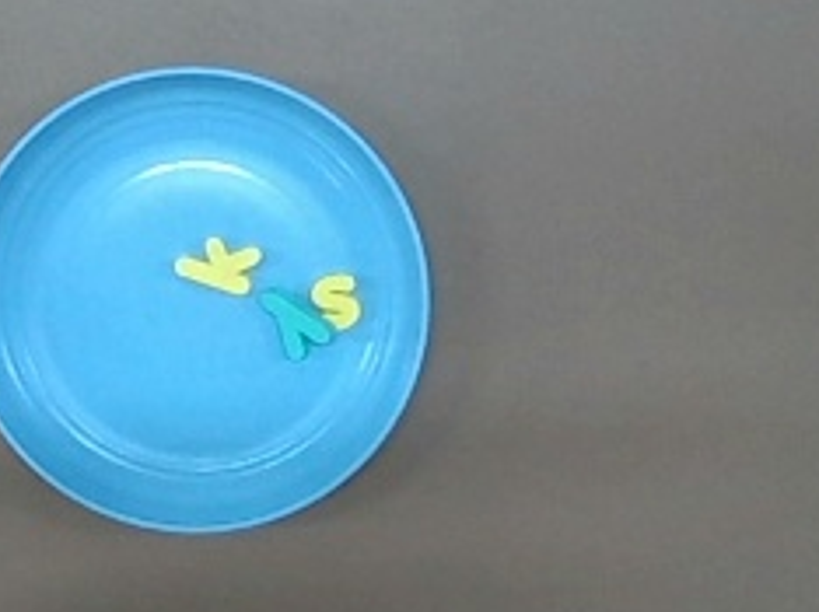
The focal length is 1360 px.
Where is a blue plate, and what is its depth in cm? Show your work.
Pixel: (187, 379)
Opposite edges: (194, 71), (194, 529)
Size in the image = 529 - 71 = 458 px
True size ~ 19.4 cm
Distance = focal length * true size / size in the image = 1360 * 19.4 / 458 = 57.6 cm
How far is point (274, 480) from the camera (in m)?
0.587
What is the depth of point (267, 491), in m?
0.587
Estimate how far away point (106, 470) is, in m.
0.589
